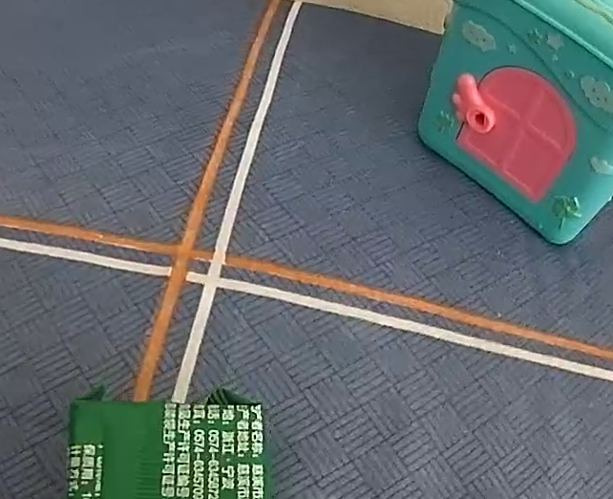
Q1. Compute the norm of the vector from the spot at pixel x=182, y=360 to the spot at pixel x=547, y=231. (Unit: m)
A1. 0.131 metres.

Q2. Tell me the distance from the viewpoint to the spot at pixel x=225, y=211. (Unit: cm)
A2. 17.8 centimetres.

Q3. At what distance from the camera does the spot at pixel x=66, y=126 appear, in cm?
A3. 19.2 centimetres.

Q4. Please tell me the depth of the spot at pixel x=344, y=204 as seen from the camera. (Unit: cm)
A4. 18.8 centimetres.

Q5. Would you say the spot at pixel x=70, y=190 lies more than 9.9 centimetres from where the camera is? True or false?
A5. True.

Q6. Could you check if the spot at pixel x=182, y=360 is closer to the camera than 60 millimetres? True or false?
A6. False.

